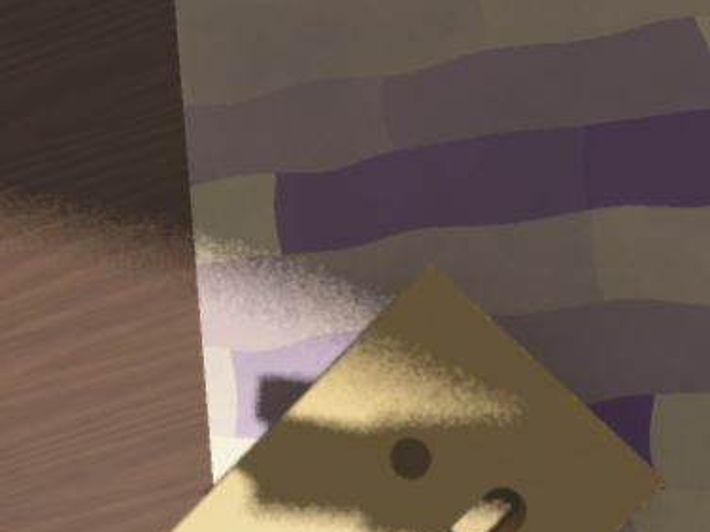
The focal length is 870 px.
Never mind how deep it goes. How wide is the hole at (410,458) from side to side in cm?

0.7

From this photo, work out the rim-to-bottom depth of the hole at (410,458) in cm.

0.6

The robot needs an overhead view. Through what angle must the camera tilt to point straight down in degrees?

9

